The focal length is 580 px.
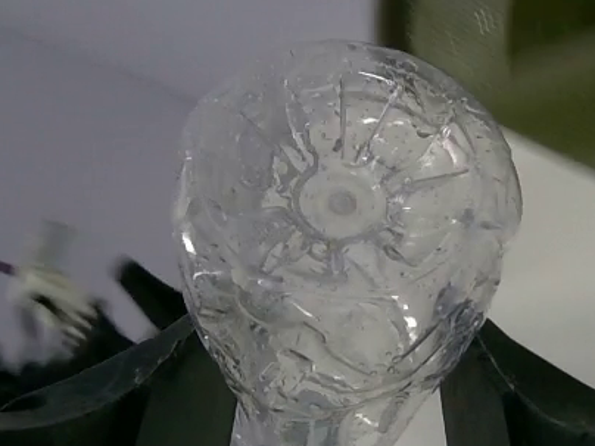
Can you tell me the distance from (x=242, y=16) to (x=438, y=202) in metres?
0.672

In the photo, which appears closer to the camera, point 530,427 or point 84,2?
point 530,427

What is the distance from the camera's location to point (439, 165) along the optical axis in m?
0.105

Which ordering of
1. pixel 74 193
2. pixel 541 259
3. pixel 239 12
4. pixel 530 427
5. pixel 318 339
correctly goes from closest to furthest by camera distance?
pixel 530 427 < pixel 318 339 < pixel 541 259 < pixel 239 12 < pixel 74 193

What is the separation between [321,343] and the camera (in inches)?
3.91

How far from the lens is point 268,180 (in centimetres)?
10.5

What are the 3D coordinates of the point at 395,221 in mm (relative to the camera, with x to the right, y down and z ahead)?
(18, 0, 102)

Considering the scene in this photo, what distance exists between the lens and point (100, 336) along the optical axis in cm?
39.7

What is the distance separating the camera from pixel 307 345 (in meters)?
0.100

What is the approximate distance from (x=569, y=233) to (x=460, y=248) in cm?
48.5

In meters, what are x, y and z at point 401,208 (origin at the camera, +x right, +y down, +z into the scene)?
(0.019, -0.003, 0.103)

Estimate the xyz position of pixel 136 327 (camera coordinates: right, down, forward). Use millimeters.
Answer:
(-222, 146, 830)

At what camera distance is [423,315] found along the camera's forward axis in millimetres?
100

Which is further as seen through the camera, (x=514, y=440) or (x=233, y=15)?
(x=233, y=15)

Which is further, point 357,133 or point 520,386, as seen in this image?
point 357,133

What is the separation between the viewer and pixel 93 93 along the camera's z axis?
88.6cm

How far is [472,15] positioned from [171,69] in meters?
0.564

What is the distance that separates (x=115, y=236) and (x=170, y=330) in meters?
0.772

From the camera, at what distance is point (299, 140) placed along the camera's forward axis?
10.7 centimetres

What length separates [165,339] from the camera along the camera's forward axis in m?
0.110

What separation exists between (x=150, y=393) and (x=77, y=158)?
823 mm

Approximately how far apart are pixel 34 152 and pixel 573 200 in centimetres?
68.6

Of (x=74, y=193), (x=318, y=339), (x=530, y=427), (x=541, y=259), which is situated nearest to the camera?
(x=530, y=427)
